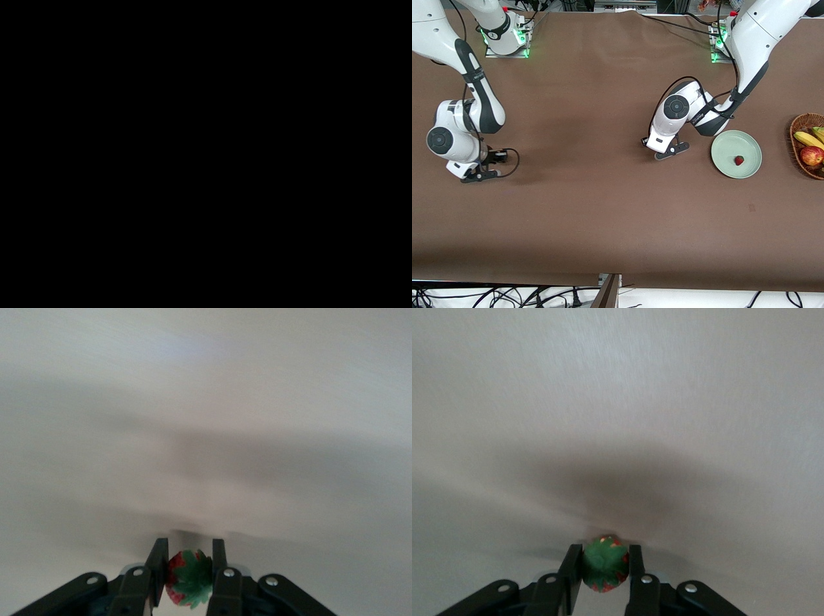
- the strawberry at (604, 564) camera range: 5.4 inches
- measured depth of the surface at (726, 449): 6.1 inches
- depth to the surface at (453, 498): 6.3 inches
